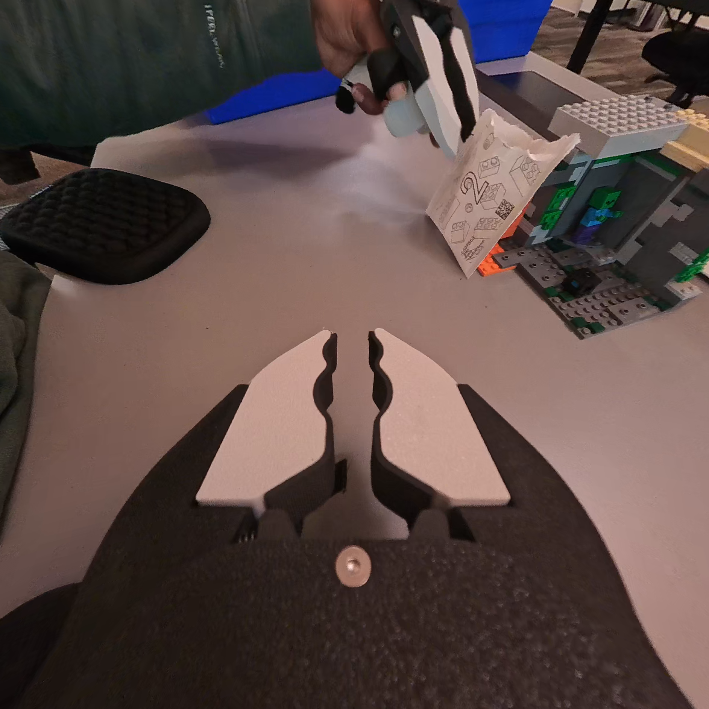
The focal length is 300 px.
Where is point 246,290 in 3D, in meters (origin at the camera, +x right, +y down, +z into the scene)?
(-0.090, -0.052, 0.249)

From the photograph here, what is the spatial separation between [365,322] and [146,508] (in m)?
0.19

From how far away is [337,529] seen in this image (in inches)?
6.19

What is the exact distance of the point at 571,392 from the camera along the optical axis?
200 millimetres

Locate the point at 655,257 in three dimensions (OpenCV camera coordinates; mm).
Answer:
(229, -74, 233)

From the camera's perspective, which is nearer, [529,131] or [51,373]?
[51,373]

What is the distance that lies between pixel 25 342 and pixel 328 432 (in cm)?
27.2

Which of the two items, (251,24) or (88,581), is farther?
(251,24)

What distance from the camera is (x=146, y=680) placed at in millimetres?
38

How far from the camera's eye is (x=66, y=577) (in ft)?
0.48

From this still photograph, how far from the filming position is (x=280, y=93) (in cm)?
43.1

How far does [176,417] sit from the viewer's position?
0.623 feet

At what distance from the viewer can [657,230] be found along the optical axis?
0.23m

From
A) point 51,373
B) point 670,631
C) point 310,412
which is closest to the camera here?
point 310,412

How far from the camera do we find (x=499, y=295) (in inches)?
9.70

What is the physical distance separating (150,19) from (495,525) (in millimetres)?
379

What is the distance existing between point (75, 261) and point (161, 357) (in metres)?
0.12

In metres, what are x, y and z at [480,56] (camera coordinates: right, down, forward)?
(0.225, -0.534, 0.546)

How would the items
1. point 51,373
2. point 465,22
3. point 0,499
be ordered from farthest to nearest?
point 465,22
point 51,373
point 0,499

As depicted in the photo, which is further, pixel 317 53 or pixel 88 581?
pixel 317 53

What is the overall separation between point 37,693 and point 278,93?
1.885ft

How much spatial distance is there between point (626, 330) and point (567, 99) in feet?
1.49

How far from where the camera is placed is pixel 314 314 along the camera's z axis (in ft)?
0.77
